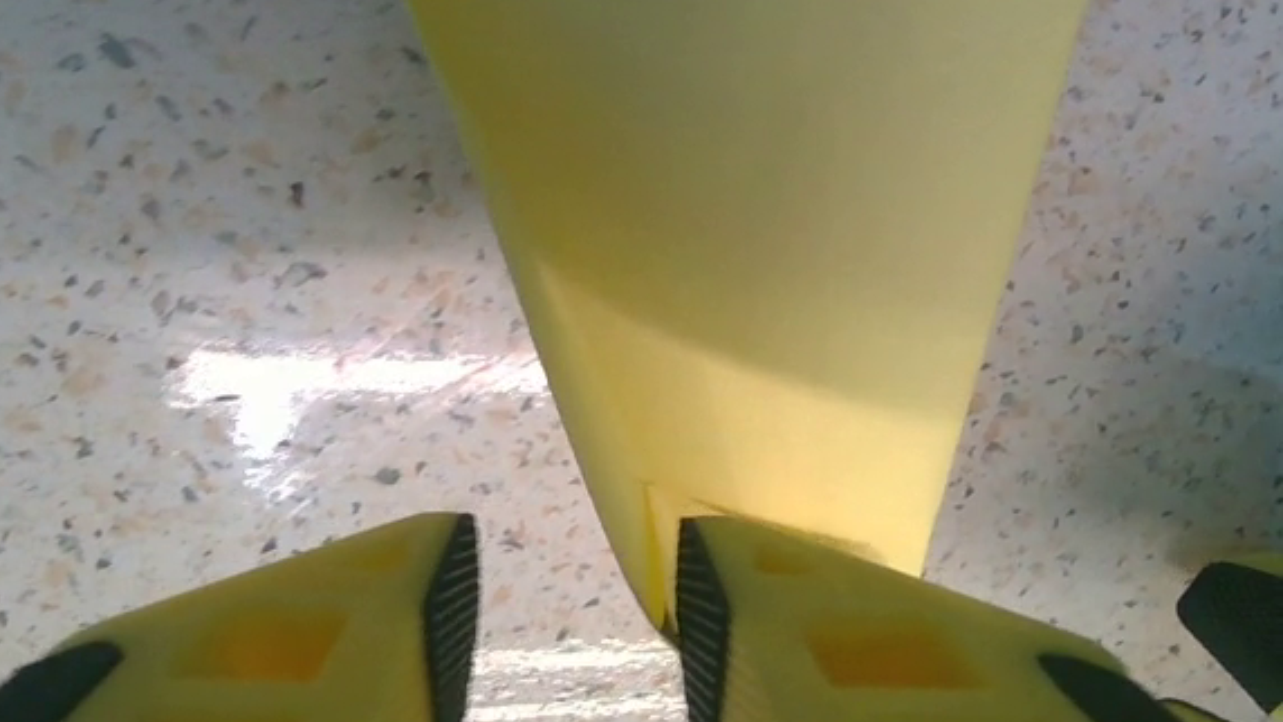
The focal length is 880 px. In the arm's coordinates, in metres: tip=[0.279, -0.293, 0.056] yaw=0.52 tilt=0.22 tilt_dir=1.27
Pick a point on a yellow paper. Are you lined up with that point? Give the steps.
Yellow paper: pixel (752, 39)
Where the gripper would land: (531, 361)
Error right in the image ≈ 0.026 m
Error up in the image ≈ 0.051 m
Image right, in the arm's axes = (cos(yaw), sin(yaw)) = (cos(0.52), sin(0.52)) = (0.868, 0.497)
Image up, in the arm's axes = (-sin(yaw), cos(yaw)) = (-0.497, 0.868)
Move = error right × image right + error up × image up = 0.026 × (0.868, 0.497) + 0.051 × (-0.497, 0.868) = (-0.003, 0.057) m
Target = tip + move = (0.279, -0.293) + (-0.003, 0.057) = (0.276, -0.236) m
Length of the move = √((-0.003)² + 0.057²) = 0.057 m
Lined up (within 0.02 m)? 0.057 ≥ 0.02, so no
